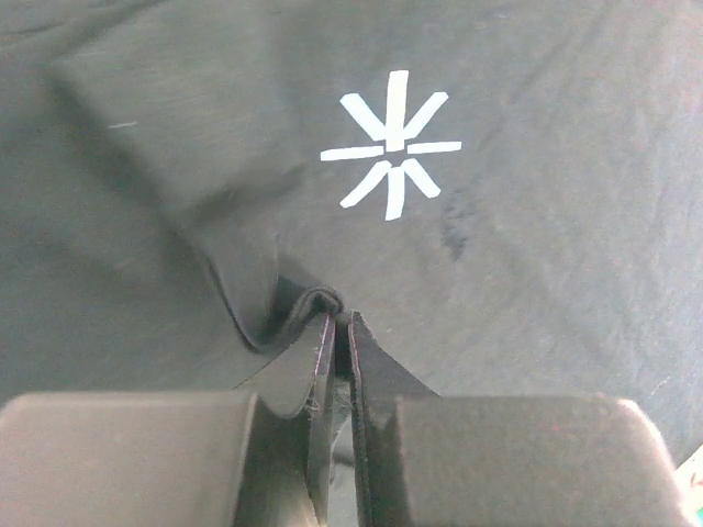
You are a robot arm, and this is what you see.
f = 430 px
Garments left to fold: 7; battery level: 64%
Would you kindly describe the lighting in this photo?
Bright and slightly washed out, especially toward the right
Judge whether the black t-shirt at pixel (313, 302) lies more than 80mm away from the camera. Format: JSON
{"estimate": true}
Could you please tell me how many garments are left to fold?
7 garments
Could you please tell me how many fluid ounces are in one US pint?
16 US fluid ounces
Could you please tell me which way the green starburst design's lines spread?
The design is white, not green; its lines spread outward in all directions.
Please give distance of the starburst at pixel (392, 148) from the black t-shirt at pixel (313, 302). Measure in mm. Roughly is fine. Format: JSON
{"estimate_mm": 67}
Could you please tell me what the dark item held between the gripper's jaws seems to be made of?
It seems to be made of soft woven or knitted fabric.
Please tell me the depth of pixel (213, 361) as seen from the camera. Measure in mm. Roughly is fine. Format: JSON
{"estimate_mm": 172}
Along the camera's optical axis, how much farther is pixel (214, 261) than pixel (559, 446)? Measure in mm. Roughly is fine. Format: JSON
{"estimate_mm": 124}
